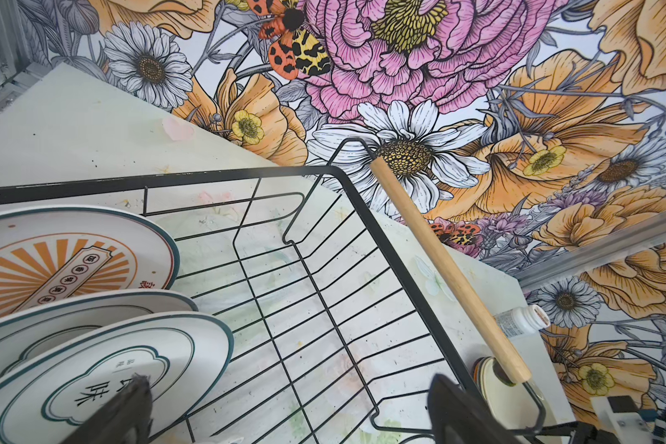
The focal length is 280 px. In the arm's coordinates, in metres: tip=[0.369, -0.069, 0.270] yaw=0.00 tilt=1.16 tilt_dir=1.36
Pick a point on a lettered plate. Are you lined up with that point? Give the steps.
Lettered plate: pixel (27, 412)
Spot straight below the gripper: (175, 439)
Gap right in the picture: about -0.100 m
Gap up in the picture: about 0.006 m
Picture right, in the arm's axes = (cos(yaw), sin(yaw)) = (cos(0.00), sin(0.00)) = (1.000, 0.000)
Picture up, in the arm's axes = (-sin(yaw), cos(yaw)) = (0.000, 1.000)
Move = gap right * picture right + gap up * picture up = -0.100 * (1.000, 0.000) + 0.006 * (0.000, 1.000) = (-0.100, 0.006) m
Goal = tip + move = (0.369, -0.069) + (-0.100, 0.006) = (0.269, -0.063) m
Length of the move = sqrt((-0.100)^2 + 0.006^2) = 0.100 m
Lined up (within 0.02 m)? 0.100 >= 0.02, so no
